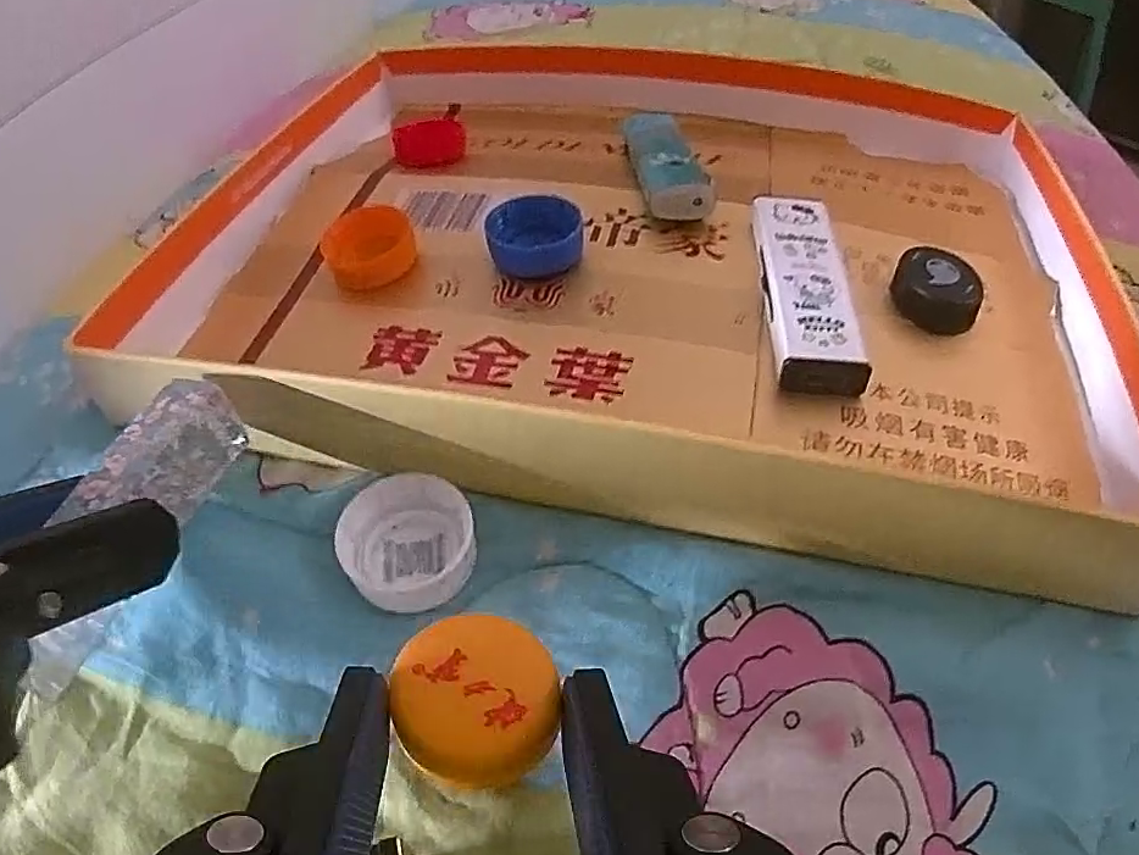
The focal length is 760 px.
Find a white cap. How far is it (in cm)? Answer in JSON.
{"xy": [406, 539], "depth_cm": 16.6}
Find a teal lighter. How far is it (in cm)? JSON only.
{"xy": [666, 167], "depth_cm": 23.2}
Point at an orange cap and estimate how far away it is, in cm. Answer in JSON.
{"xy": [477, 716], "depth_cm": 11.7}
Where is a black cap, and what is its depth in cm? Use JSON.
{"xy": [937, 289], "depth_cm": 18.7}
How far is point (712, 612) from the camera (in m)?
0.152
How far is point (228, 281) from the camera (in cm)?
25.0
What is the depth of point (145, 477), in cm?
15.1
